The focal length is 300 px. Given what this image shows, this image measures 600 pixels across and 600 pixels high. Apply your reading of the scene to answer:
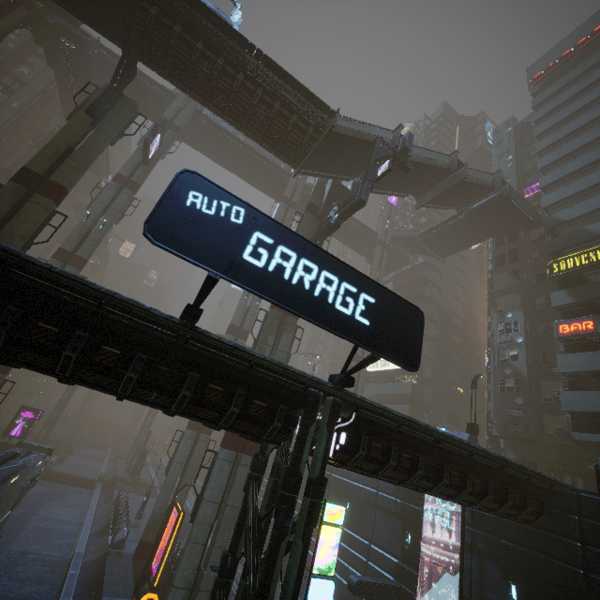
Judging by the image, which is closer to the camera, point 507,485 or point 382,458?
point 382,458

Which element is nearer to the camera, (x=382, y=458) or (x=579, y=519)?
(x=382, y=458)

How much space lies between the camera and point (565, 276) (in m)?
27.0

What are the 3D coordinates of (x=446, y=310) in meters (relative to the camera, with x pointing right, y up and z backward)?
(22.60, -1.66, -46.22)

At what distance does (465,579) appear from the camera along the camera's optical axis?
15.4 m

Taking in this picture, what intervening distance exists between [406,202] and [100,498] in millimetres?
63148

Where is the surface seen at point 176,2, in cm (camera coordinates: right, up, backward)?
(-677, 1634, -1647)

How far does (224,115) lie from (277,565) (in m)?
23.0

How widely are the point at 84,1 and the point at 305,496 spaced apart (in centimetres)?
2764

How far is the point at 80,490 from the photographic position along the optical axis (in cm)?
3562

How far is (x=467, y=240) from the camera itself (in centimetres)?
3722

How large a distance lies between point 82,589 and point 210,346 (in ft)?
72.8

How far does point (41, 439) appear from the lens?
1828 inches

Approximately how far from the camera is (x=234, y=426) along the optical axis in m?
8.48

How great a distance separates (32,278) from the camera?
259 inches

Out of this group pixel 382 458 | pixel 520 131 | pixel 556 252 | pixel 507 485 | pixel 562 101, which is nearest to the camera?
pixel 382 458

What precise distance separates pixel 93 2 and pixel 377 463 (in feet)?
91.6

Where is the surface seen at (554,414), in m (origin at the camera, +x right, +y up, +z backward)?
(21.66, -9.77, -25.53)

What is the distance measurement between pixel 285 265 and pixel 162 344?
11.9 ft

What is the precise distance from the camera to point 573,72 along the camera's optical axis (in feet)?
119

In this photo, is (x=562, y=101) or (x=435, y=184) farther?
(x=562, y=101)

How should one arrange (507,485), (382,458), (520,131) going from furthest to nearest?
(520,131), (507,485), (382,458)

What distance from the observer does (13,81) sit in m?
43.9
